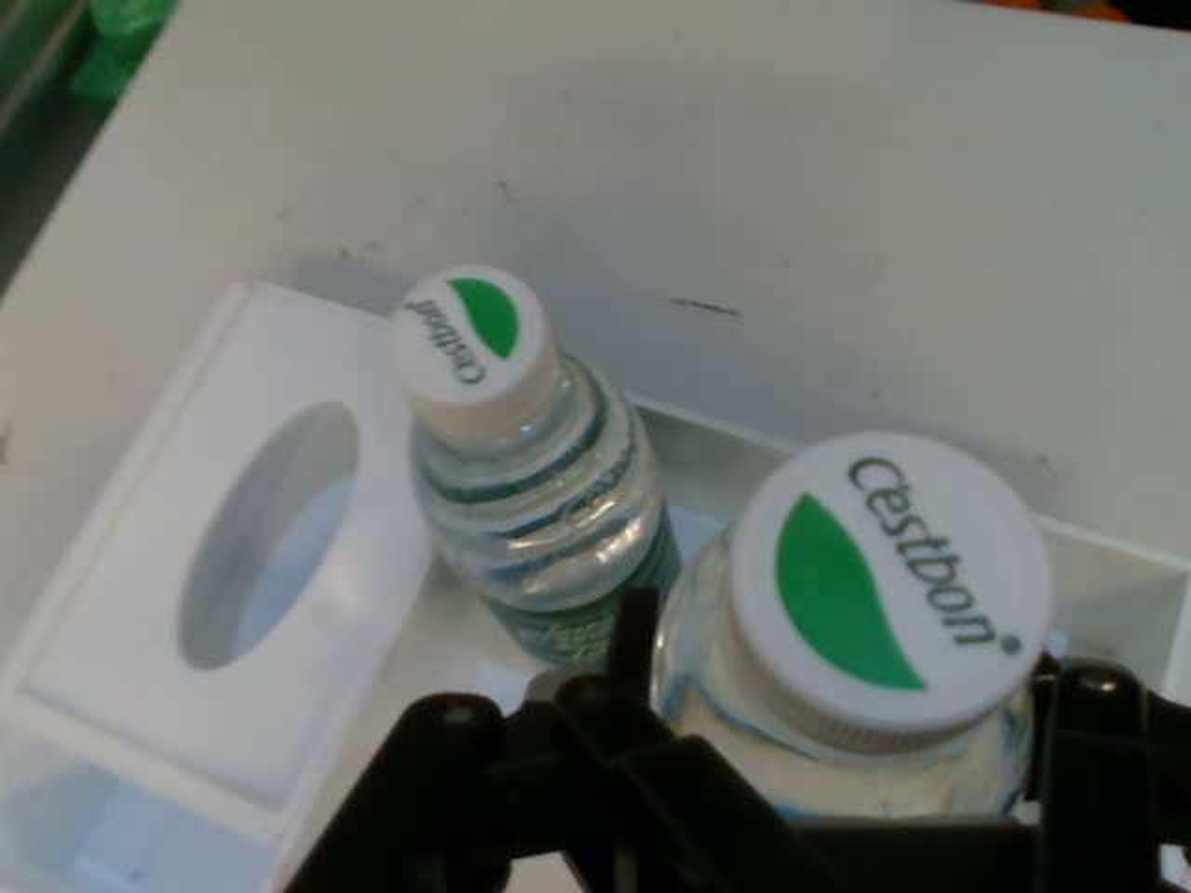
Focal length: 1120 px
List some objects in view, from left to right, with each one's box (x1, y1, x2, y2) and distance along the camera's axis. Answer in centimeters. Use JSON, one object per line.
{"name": "white tissue box organizer", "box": [0, 285, 1191, 893], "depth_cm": 41.5}
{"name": "green plastic bag", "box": [71, 0, 177, 108], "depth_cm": 65.1}

